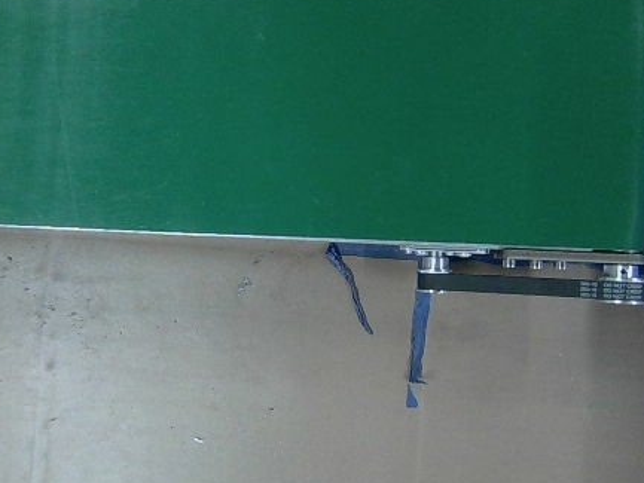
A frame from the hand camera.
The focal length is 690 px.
lens-to-spot at (537, 91) distance (millimeters) = 385
which farther the spot at (464, 449) or the spot at (271, 57) = spot at (464, 449)
deeper of the spot at (397, 89) and the spot at (369, 269) = spot at (369, 269)
